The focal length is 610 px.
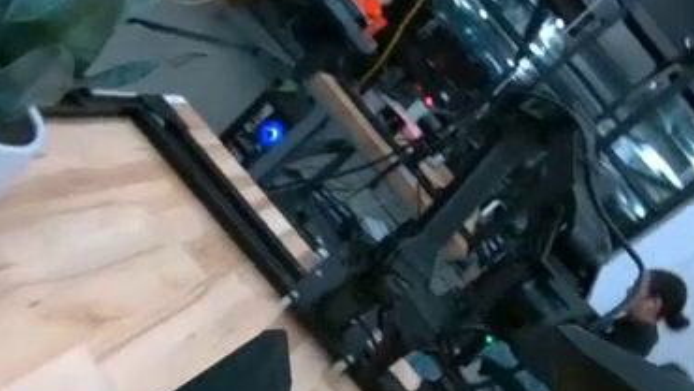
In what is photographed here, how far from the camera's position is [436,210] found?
29.69 inches

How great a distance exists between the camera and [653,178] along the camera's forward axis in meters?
4.781

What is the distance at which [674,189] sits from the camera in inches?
186.52

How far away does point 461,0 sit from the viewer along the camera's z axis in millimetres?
4578

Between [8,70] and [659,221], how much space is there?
513.6 cm

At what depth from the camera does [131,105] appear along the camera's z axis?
79.4 centimetres

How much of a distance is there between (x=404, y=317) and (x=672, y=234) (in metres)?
4.870

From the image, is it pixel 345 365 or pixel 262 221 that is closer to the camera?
pixel 345 365

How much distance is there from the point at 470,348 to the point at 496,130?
1.010ft

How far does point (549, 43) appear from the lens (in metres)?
4.610

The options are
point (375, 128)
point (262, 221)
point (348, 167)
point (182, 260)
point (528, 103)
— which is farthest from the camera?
point (348, 167)

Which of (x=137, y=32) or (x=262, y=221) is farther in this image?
(x=137, y=32)

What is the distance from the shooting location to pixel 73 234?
55.5cm

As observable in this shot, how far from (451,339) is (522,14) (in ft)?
14.545

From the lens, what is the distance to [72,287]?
1.663 feet

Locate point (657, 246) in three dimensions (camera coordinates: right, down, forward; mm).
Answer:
(2486, 404, 4752)

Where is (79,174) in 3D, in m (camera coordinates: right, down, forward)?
(-0.273, -0.020, 0.628)

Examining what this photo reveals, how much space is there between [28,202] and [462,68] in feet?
14.313

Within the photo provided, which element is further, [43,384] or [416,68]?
[416,68]

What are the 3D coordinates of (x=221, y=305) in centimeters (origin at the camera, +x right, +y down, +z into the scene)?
(-13.8, 12.2, 66.4)

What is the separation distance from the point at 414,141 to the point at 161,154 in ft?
5.252

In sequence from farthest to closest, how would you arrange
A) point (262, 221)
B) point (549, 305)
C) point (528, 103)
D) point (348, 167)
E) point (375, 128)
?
point (348, 167), point (375, 128), point (262, 221), point (528, 103), point (549, 305)

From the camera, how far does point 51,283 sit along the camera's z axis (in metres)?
0.493
